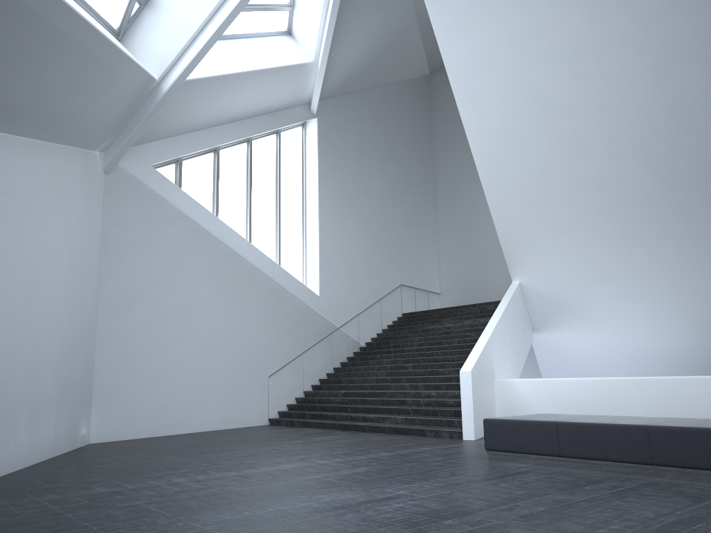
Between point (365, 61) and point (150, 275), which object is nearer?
point (150, 275)

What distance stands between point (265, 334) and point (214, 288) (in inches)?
86.3

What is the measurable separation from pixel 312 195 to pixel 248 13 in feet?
21.0

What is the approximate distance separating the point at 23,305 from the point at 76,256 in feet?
8.70

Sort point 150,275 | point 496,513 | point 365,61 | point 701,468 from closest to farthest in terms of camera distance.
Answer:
1. point 496,513
2. point 701,468
3. point 150,275
4. point 365,61

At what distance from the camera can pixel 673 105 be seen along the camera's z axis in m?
10.3

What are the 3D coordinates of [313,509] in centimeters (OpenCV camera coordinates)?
(-38, 219, 554)

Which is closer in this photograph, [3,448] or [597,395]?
[3,448]

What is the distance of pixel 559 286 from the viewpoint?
631 inches

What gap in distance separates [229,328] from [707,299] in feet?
36.3

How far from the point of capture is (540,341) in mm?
18741

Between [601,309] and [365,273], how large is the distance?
8292mm

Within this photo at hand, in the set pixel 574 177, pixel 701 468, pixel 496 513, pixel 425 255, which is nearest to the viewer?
pixel 496 513

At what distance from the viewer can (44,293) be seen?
955cm

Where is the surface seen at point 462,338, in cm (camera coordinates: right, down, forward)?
(309, 207, 1774)

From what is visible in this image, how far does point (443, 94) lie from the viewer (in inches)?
1074

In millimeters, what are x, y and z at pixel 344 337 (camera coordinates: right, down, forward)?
(-370, 2298, 19880)

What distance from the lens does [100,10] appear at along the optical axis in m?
10.4

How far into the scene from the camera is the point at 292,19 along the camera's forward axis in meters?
16.4

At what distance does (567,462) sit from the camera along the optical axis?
7.68 m

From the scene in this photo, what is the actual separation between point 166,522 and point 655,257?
11576mm

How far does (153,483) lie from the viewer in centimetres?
718
